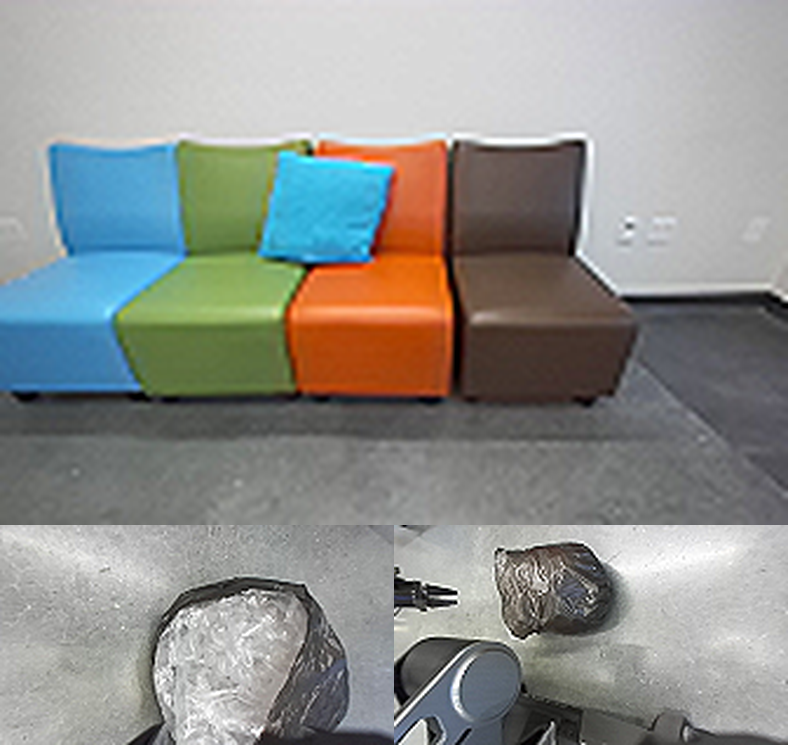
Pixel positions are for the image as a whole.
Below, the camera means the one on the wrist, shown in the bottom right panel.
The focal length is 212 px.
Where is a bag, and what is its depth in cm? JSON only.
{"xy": [554, 591], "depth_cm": 52.6}
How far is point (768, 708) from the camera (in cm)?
43.9
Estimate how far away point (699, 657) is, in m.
0.511
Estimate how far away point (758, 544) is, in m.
0.465
